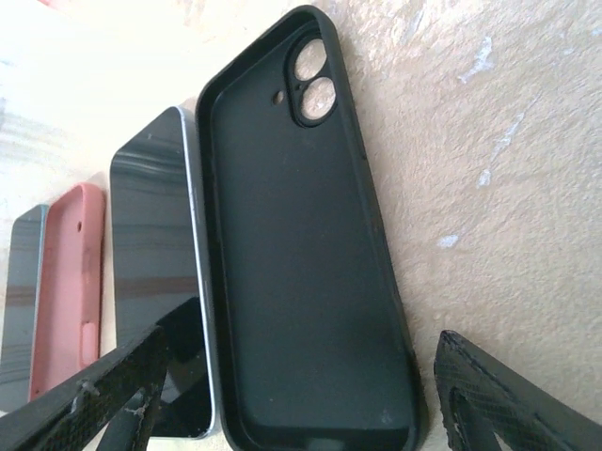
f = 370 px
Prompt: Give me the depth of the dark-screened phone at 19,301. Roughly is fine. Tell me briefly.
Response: Roughly 28 cm from the viewpoint.

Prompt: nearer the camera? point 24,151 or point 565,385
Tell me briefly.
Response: The nearer one is point 565,385.

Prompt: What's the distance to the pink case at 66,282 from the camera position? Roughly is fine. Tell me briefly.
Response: About 24 cm.

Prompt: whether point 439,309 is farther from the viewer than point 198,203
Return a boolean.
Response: False

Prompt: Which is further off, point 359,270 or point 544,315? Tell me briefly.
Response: Point 359,270 sits farther back.

